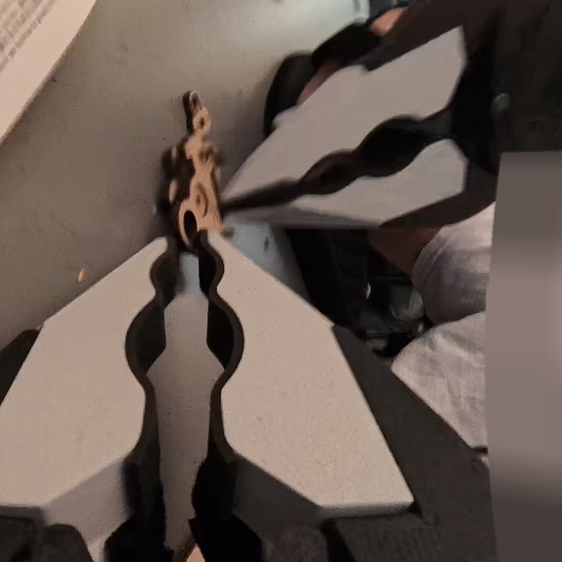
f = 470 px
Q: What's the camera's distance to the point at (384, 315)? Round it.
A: The camera is 25 in from the point at (384, 315).
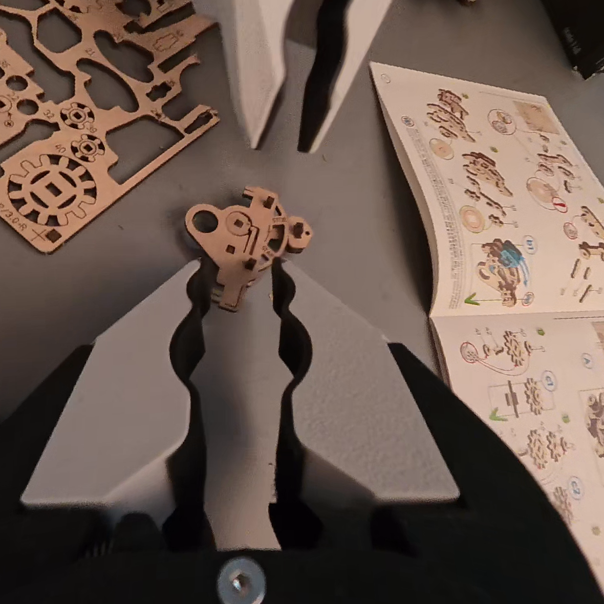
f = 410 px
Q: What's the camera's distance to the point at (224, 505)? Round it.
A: The camera is 6 in from the point at (224, 505).
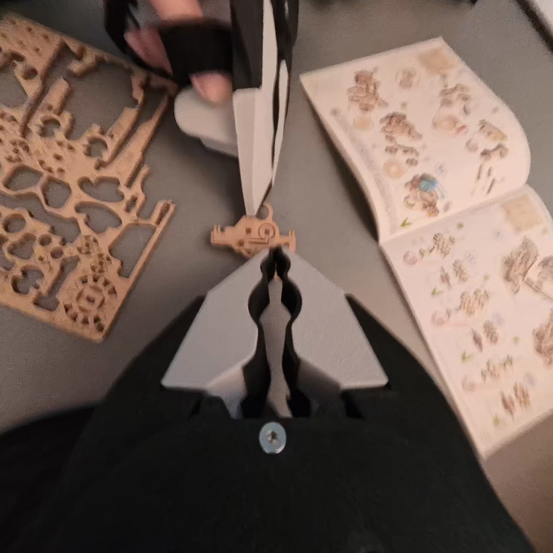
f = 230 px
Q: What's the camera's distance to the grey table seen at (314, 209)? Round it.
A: The camera is 7 in from the grey table seen at (314, 209).
